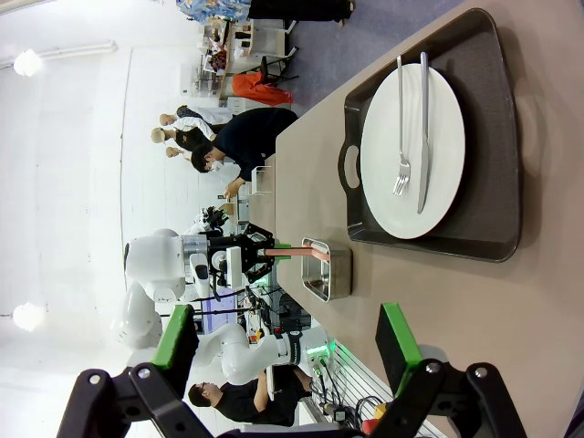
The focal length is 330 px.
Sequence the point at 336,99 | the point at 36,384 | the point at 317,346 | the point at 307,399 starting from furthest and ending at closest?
the point at 36,384
the point at 307,399
the point at 317,346
the point at 336,99

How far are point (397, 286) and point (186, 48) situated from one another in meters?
4.633

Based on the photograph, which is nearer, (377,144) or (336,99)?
(377,144)

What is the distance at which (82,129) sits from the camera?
3.692 meters

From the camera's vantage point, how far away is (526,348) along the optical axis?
11.02 inches

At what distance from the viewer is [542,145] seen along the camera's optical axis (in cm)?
26.4

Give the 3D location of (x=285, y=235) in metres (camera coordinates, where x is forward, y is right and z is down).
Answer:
(1.191, -0.030, 0.041)

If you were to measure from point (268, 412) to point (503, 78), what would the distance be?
2566mm

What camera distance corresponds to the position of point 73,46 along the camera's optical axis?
11.377 ft

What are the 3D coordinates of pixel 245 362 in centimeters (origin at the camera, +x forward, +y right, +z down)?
(110.9, -17.0, 49.6)

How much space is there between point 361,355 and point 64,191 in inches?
176.15

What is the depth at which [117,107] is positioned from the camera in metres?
3.814

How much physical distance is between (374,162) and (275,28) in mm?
4295

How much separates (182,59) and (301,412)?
441.0 centimetres

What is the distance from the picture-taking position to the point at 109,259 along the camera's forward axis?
391.5 centimetres

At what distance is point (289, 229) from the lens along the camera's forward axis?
113.8 cm

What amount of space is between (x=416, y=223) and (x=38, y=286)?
16.234 feet

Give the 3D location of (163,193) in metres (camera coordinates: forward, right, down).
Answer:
(4.079, -1.691, -0.400)

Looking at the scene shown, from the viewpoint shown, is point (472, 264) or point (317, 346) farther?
point (317, 346)

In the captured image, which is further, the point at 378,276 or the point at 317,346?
the point at 317,346

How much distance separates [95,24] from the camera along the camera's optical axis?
350.6 centimetres

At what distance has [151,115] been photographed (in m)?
3.962

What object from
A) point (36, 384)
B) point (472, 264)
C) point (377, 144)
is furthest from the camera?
point (36, 384)
